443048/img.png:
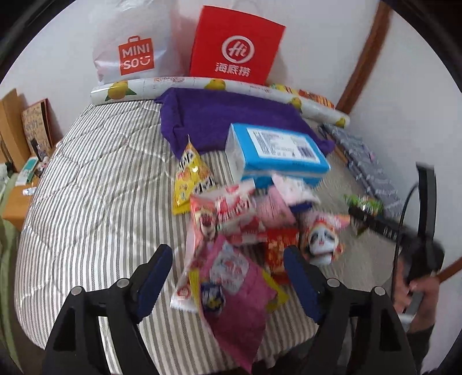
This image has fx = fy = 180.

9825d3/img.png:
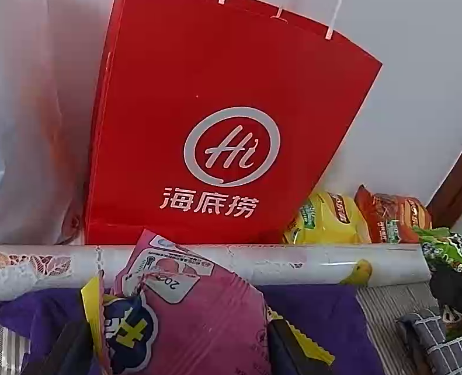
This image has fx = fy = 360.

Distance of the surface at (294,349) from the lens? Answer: Around 8.9cm
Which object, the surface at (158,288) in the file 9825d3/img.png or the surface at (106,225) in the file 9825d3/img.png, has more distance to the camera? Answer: The surface at (106,225) in the file 9825d3/img.png
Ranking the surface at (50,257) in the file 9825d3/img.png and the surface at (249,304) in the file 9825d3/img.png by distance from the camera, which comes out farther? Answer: The surface at (50,257) in the file 9825d3/img.png
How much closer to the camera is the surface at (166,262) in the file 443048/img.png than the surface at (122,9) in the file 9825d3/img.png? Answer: 10.7cm
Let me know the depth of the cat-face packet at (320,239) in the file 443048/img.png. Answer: Around 17.8cm
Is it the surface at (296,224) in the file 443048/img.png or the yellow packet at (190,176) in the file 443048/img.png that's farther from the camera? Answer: The surface at (296,224) in the file 443048/img.png
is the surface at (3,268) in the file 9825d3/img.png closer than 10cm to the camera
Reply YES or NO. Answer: NO
